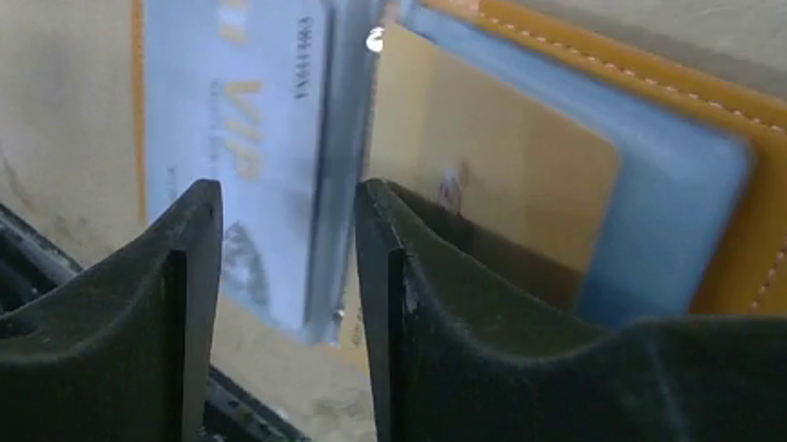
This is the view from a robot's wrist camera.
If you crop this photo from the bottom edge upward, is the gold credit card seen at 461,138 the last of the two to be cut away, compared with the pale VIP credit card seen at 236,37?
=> No
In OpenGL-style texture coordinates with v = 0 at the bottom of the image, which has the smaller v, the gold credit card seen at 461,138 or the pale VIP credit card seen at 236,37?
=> The gold credit card
